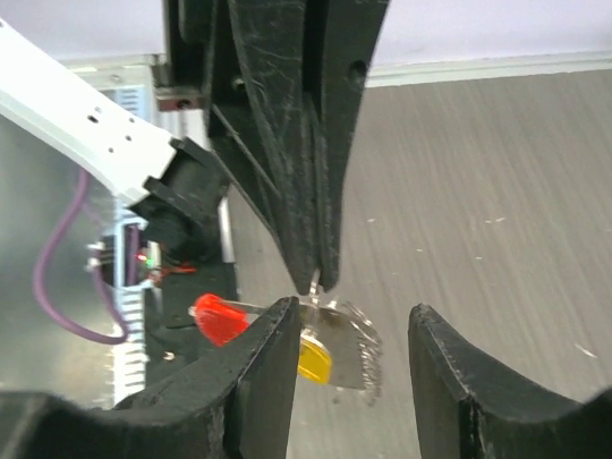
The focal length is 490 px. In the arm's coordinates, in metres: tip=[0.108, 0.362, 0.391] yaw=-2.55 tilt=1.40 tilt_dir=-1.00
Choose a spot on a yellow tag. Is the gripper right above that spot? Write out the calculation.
Yellow tag: pixel (313, 357)
Where the gripper would land: (335, 374)
Error right in the picture ≈ -0.010 m
Error up in the picture ≈ 0.005 m
Picture right, in the arm's axes = (cos(yaw), sin(yaw)) = (cos(-2.55), sin(-2.55)) = (-0.830, -0.558)
Picture up, in the arm's axes = (-sin(yaw), cos(yaw)) = (0.558, -0.830)
Move = error right × picture right + error up × picture up = -0.010 × (-0.830, -0.558) + 0.005 × (0.558, -0.830) = (0.011, 0.001) m
Target = tip + move = (0.108, 0.362) + (0.011, 0.001) = (0.119, 0.363) m
Distance to move = √(0.011² + 0.001²) = 0.011 m
Lined up (within 0.02 m)? 0.011 < 0.02, so yes
